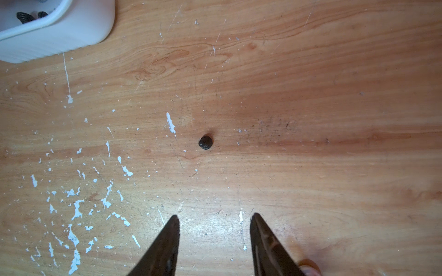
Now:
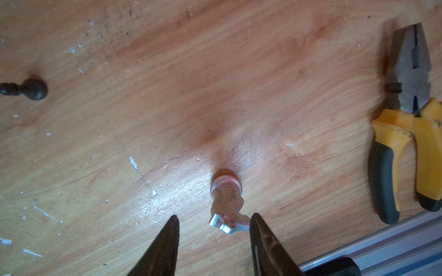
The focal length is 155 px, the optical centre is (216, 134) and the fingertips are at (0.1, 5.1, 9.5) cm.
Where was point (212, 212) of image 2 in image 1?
out of view
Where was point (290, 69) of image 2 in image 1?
[400, 210]
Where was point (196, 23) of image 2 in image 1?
[330, 148]
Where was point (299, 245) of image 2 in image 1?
out of view
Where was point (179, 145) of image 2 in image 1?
[282, 222]
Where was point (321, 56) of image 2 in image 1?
[434, 213]
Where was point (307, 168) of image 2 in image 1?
out of view
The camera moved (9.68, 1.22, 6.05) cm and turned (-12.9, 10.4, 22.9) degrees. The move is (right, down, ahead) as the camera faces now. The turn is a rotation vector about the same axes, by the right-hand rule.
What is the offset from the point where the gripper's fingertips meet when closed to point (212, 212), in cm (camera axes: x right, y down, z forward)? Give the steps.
Match in image 1: out of view, so can't triangulate
Depth by eye ≈ 11.0 cm
Right of the camera ≈ -0.2 cm
Down from the camera ≈ 5.1 cm
From the fingertips = (right, down, depth) − fingertips = (-0.2, 5.1, 11.0) − (0.1, 5.1, 9.5) = (-0.3, 0.0, 1.5) cm
If I closed now, would that point be between the fingertips? maybe
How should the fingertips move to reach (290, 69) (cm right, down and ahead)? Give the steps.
Match in image 1: (400, 210)
Lens distortion: small
Corrected for the turn = (400, 210) rotated by (12.9, -10.4, -22.9) degrees = (346, 106)
Disparity in x = 346 − 290 = 56 px
Pixels from centre = 346 − 216 = 130 px
Depth = (focal length × move right − pixels from centre × move ahead) / disparity = (155 × 9.68 − 130 × 6.05) / 56 = (1500.4 − 786.5) / 56 = 713.9 / 56 = 12.7 cm
Right of the camera ≈ 6.1 cm
Down from the camera ≈ -5.0 cm
From the fingertips = (right, down, depth) − fingertips = (6.1, -5.0, 12.7) − (0.1, 5.1, 9.5) = (6.0, -10.1, 3.2) cm
If I closed now, would that point be between the fingertips? no
